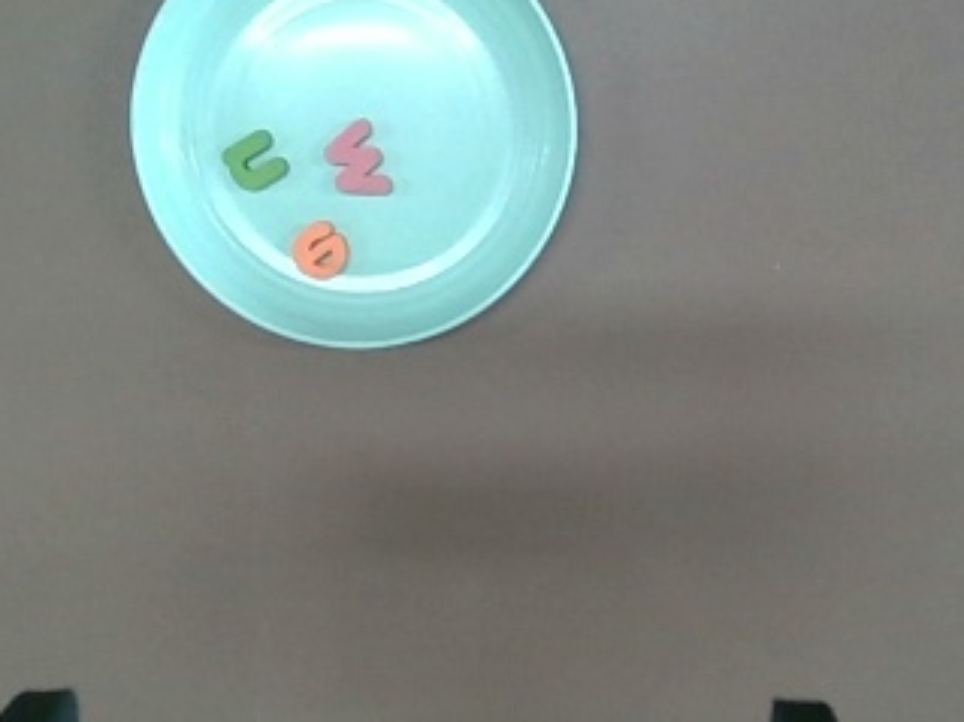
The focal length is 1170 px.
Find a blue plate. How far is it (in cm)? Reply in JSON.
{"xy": [355, 113], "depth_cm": 54.1}
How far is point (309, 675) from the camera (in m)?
0.587
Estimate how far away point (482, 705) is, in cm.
59.1
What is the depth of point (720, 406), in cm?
56.9
